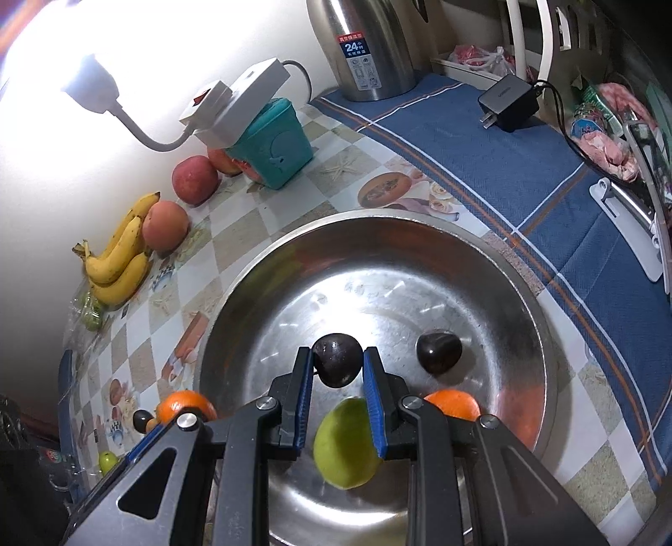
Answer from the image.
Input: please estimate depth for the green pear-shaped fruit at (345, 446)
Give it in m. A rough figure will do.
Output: 0.11m.
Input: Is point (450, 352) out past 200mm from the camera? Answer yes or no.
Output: No.
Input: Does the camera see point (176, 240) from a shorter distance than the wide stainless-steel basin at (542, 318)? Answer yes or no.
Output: No.
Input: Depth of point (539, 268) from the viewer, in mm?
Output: 142mm.
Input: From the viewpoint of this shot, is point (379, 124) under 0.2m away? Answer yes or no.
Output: No.
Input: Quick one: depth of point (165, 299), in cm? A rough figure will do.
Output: 27cm.
